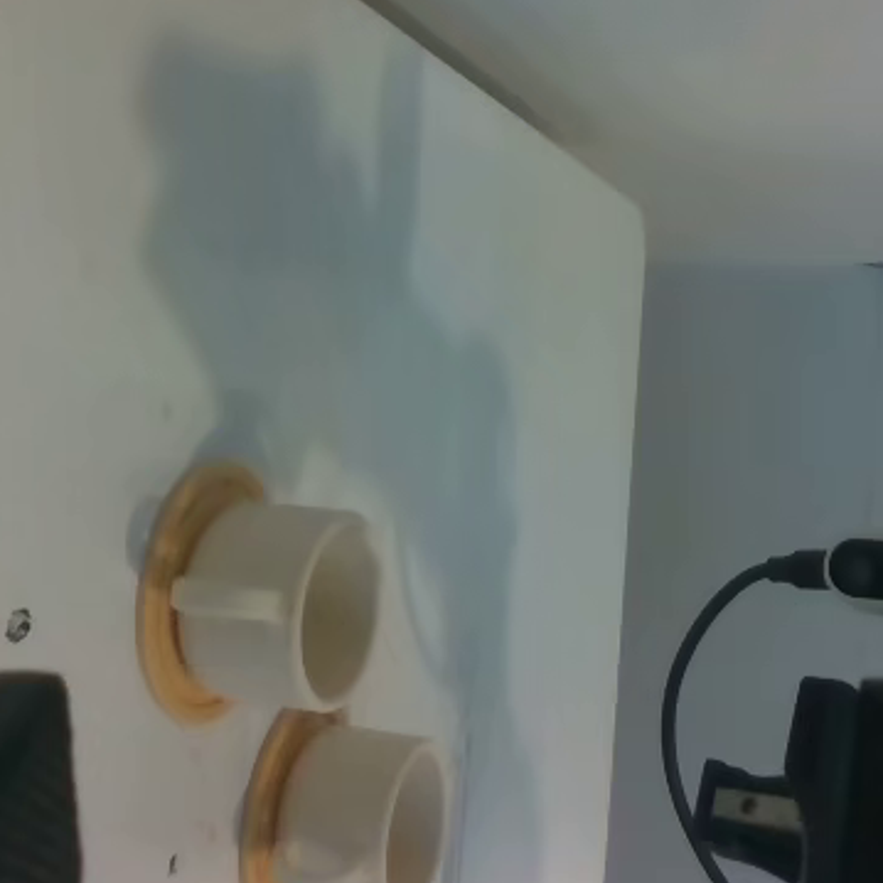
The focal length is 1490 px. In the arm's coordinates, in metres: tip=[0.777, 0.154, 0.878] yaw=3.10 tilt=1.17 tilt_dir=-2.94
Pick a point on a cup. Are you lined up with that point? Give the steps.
Cup: at (276, 593)
Where the gripper would land, going straight down: left of the picture
Error right in the picture: about 0.209 m
Error up in the picture: about -0.075 m
Picture right, in the arm's axes = (cos(yaw), sin(yaw)) = (cos(3.10), sin(3.10)) = (-0.999, 0.042)
Picture up, in the arm's axes = (-sin(yaw), cos(yaw)) = (-0.042, -0.999)
Move = error right * picture right + error up * picture up = 0.209 * (-0.999, 0.042) + (-0.075) * (-0.042, -0.999) = (-0.206, 0.084) m
Target = tip + move = (0.777, 0.154) + (-0.206, 0.084) = (0.571, 0.238) m
Distance to move = sqrt((-0.206)^2 + 0.084^2) = 0.222 m
Lined up (within 0.02 m)? 0.222 >= 0.02, so no
